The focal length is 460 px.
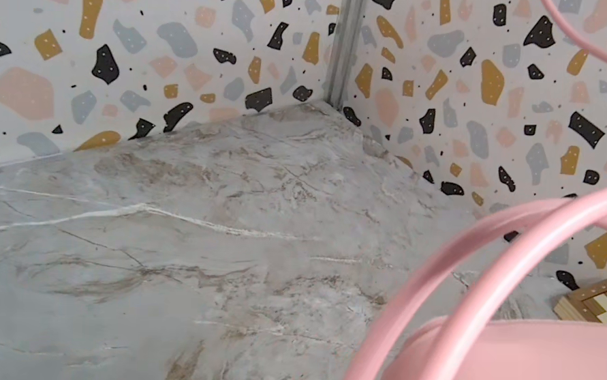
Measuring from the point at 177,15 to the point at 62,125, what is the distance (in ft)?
0.637

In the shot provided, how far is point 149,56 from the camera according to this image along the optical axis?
683 mm

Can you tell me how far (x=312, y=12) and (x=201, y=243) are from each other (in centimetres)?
44.7

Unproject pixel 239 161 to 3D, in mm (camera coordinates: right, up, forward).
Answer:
(-85, 31, 694)

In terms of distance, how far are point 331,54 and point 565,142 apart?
0.442 meters

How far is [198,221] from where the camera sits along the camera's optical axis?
1.899 ft

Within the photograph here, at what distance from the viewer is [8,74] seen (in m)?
0.588

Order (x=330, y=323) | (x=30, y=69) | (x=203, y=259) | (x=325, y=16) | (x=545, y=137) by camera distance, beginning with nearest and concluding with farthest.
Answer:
(x=330, y=323), (x=203, y=259), (x=30, y=69), (x=545, y=137), (x=325, y=16)

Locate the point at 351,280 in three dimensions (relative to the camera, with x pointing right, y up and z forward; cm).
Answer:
(6.0, -10.4, 54.7)

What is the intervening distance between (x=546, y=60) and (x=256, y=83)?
0.450 m

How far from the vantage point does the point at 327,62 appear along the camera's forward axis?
908 mm

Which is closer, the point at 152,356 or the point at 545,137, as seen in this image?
the point at 152,356

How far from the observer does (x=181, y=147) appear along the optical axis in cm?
68.8

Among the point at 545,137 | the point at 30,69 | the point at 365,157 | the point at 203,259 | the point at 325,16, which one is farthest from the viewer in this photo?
the point at 325,16

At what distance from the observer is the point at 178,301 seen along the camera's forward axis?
1.575 feet

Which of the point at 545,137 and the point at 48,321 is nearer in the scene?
the point at 48,321

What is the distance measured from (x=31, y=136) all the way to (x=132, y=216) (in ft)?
0.542

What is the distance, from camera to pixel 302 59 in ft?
2.826

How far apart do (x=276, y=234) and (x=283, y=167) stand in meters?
0.142

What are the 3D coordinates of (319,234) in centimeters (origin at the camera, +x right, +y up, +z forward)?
(2.3, -5.7, 60.3)

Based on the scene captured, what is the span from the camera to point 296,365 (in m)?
0.440

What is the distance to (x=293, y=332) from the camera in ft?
1.546

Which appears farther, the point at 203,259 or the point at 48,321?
the point at 203,259
